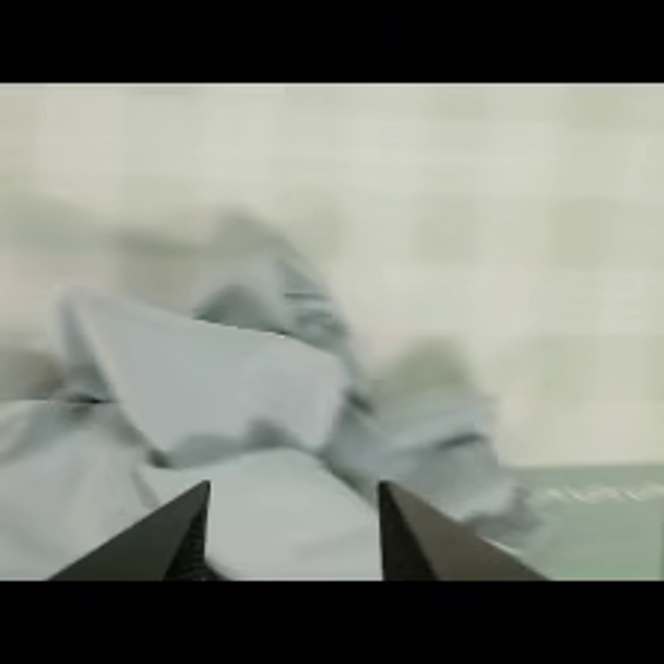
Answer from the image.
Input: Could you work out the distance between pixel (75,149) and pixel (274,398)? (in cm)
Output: Somewhere around 17 cm.
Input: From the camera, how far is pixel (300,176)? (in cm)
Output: Pixel (300,176) sits about 38 cm away.
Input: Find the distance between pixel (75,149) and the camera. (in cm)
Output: I'd say 36 cm.
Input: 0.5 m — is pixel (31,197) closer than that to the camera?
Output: Yes
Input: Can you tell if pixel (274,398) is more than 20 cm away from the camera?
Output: Yes
